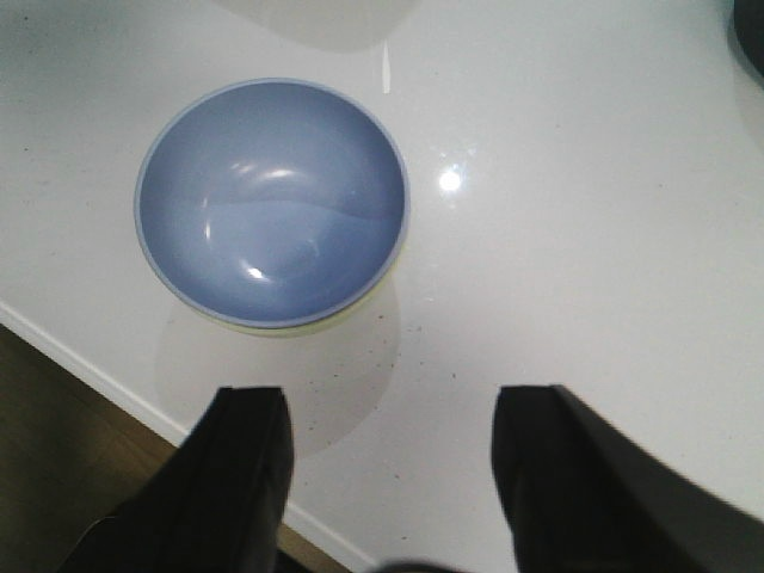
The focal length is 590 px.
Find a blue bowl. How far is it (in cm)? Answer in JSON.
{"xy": [271, 193], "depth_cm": 35.2}
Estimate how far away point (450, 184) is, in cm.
37.6
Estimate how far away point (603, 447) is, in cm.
8.8
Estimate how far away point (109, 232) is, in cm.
36.8
